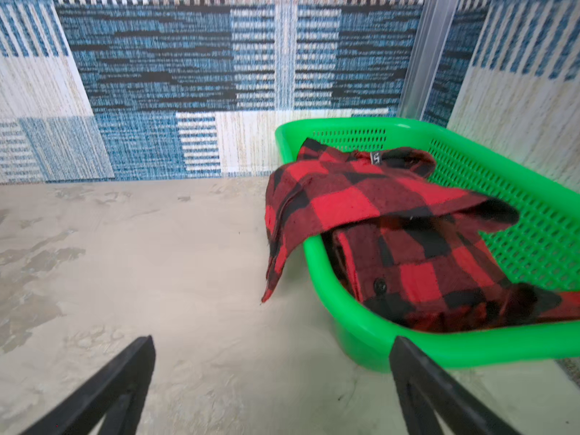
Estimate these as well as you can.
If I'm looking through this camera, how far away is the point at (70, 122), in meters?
0.40 m.

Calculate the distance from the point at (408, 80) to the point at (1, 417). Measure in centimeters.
62 cm.

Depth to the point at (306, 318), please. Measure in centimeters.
24 cm.

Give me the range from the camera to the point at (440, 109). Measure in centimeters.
41 cm.

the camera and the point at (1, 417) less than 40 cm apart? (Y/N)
Y.

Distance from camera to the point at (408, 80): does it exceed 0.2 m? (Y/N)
Y.

